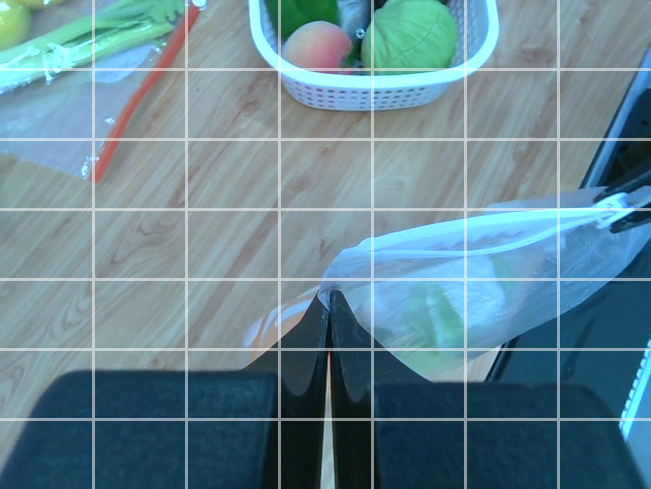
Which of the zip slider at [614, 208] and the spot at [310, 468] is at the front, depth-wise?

The closer one is the spot at [310, 468].

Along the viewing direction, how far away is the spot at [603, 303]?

It's roughly 40.3 cm from the lens.

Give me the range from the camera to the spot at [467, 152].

Roughly 44.3 cm.

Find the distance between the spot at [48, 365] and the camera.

Somewhere near 37.1 cm.

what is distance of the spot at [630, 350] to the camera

Approximately 39.2 cm.

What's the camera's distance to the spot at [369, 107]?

That's 43.1 cm.

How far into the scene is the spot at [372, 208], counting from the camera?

Looks like 42.3 cm.

